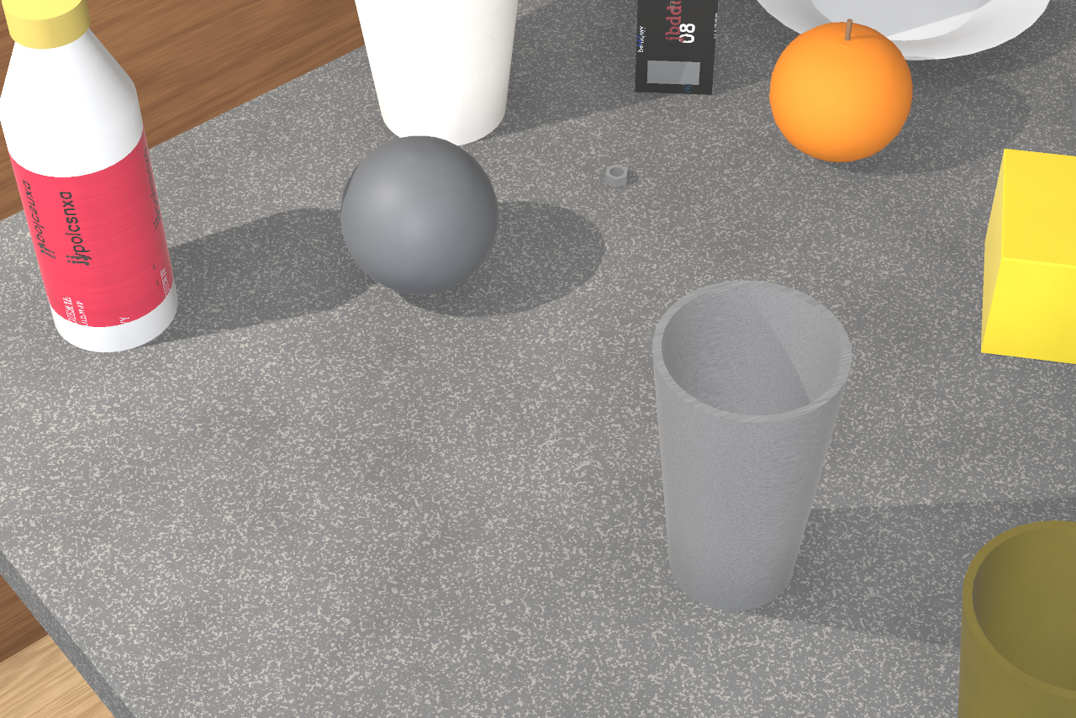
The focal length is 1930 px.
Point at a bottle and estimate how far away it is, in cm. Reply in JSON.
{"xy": [85, 179], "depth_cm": 74.2}
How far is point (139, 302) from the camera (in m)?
0.795
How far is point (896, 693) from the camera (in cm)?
68.5
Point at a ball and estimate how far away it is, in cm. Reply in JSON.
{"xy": [419, 214], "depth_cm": 78.3}
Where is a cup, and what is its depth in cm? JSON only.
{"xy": [741, 460], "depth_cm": 63.9}
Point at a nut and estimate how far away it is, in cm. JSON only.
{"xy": [616, 171], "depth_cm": 88.2}
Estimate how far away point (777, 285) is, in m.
0.667
